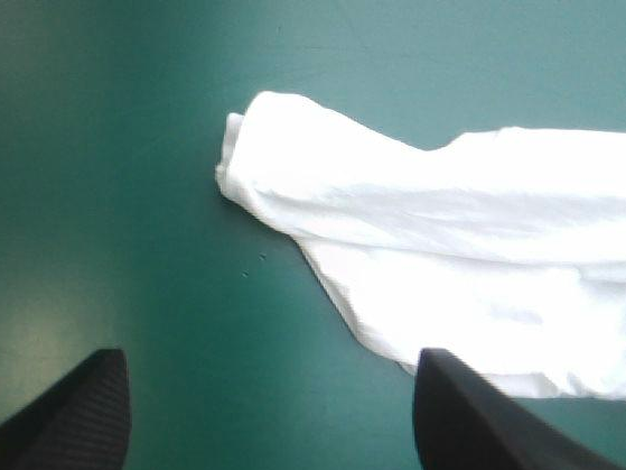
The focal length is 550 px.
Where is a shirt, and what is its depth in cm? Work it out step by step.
Pixel: (456, 213)
Edges: (414, 373), (440, 148)
Span in the image = √((440 - 414)² + (373 - 148)²) = 226 px
Real span ≈ 12.3 cm
Distance = focal length × real span / span in the image = 550 × 12.3 / 226 = 29.9 cm
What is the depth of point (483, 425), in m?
0.087
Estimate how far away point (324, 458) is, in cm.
30.6
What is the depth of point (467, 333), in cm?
30.0
